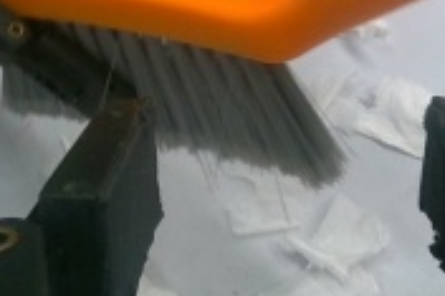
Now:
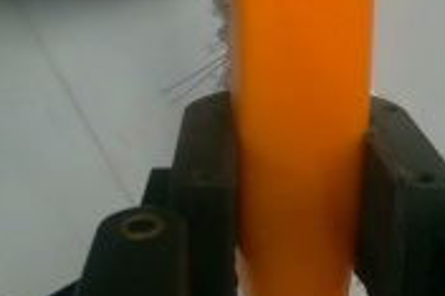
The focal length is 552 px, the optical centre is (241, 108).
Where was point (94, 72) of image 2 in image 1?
hidden
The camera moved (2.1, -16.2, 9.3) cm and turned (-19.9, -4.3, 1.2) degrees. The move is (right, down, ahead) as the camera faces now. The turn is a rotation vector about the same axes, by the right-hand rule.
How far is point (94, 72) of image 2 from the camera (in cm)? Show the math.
In image 1: hidden, so can't triangulate
Estimated depth ~ 23.4 cm
